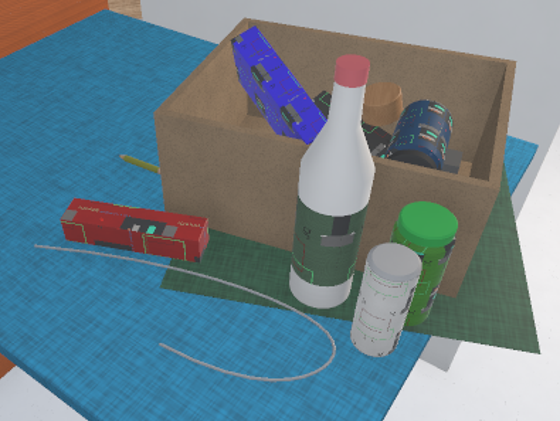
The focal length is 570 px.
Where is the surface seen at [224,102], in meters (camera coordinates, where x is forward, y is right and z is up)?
(0.890, -0.086, 0.167)

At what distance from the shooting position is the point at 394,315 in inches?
23.46

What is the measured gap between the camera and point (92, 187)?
847mm

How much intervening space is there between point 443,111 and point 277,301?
325 millimetres

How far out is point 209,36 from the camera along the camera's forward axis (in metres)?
1.41

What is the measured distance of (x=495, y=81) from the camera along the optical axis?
840mm

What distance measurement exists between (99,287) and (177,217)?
0.442 ft

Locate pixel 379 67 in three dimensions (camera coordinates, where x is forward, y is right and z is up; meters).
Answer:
(0.880, 0.146, 0.213)

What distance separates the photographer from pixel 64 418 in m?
1.43

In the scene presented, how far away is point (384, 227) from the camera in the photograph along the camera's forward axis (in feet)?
2.26

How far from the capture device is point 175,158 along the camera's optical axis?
2.397 ft

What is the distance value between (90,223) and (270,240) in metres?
0.24

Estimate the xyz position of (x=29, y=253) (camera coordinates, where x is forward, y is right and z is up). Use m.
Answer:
(0.738, -0.337, -0.057)

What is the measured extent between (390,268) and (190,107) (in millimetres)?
363

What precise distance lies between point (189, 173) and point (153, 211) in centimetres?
7.2

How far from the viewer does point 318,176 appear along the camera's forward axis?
22.70 inches

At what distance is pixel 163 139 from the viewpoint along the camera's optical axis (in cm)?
71.7
